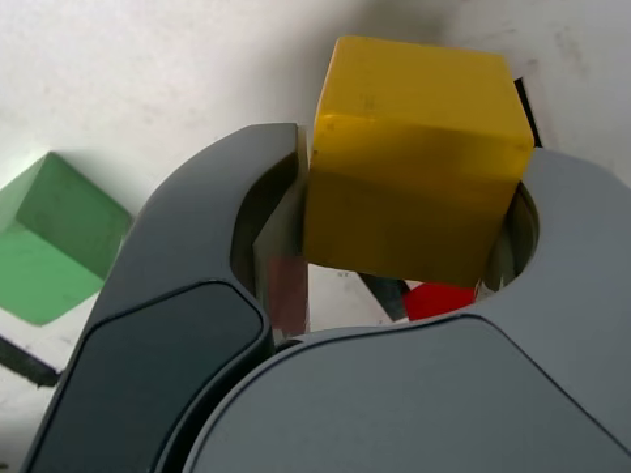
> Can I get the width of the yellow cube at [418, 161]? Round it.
0.04m
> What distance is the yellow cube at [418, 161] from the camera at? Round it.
0.09m
